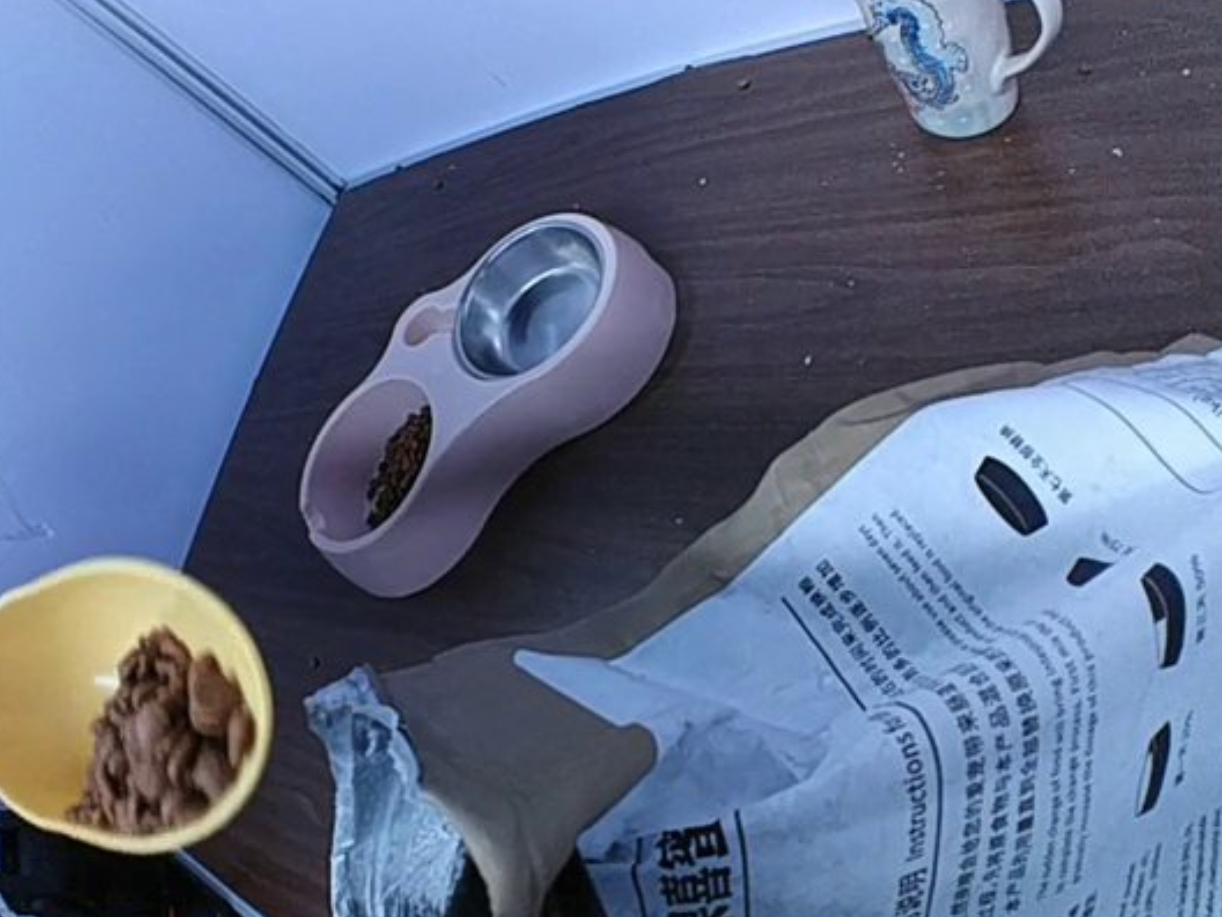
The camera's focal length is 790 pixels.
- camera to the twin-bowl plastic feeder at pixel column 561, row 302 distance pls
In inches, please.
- 20.9 inches, roughly.
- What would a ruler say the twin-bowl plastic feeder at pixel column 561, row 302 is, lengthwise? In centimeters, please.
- 29.2 centimeters.
